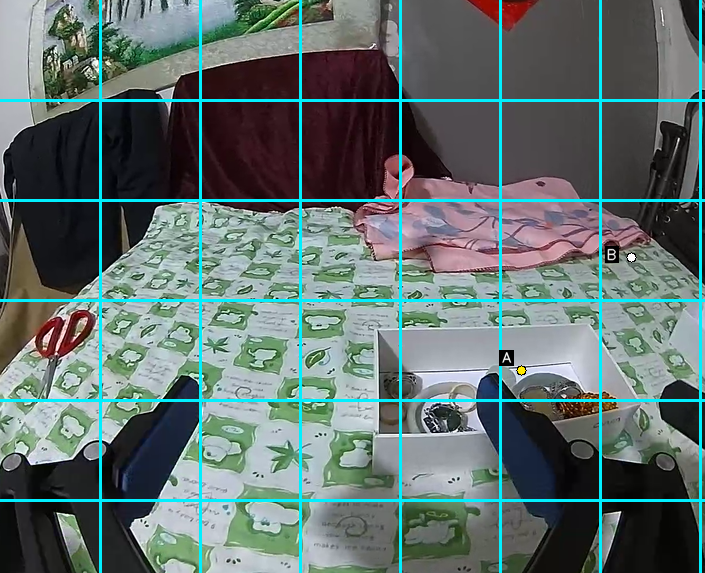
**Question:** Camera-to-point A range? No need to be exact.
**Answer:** Close to 0.26 m.

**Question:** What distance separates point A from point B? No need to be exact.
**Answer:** Approximately 0.38 m.

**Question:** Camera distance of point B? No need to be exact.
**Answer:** Close to 0.43 m.

